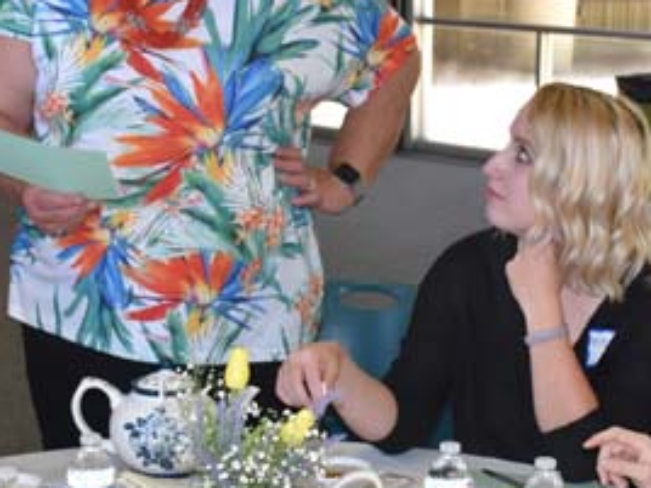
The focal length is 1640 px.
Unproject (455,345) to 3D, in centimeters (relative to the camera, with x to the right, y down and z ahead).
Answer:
(23, 18, 290)

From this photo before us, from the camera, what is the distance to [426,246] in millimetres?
8387

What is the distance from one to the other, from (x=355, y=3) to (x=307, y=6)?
0.14 metres

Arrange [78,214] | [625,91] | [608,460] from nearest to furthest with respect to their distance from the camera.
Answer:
1. [608,460]
2. [78,214]
3. [625,91]

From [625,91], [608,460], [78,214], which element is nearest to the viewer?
[608,460]

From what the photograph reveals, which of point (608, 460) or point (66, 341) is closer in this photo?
point (608, 460)

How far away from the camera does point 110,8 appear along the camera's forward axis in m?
2.85

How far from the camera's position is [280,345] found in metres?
2.92

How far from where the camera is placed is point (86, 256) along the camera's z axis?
283 cm

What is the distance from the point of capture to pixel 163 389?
235 centimetres

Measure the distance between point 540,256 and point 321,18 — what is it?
0.62 metres

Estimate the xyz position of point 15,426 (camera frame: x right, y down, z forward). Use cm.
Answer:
(-104, 61, 557)

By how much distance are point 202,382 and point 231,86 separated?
1.73 ft

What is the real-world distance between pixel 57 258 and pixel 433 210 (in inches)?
262

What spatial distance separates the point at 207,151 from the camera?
2.88m

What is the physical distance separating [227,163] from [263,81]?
6.4 inches

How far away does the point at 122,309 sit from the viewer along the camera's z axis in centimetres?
282

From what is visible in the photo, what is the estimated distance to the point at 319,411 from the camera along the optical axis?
2527 millimetres

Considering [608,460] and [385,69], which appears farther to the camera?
[385,69]

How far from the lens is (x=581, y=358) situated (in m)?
2.81

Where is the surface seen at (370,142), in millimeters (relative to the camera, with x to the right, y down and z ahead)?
(90, -205, 3274)

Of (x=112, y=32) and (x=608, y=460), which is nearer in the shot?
(x=608, y=460)

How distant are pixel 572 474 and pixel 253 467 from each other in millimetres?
787
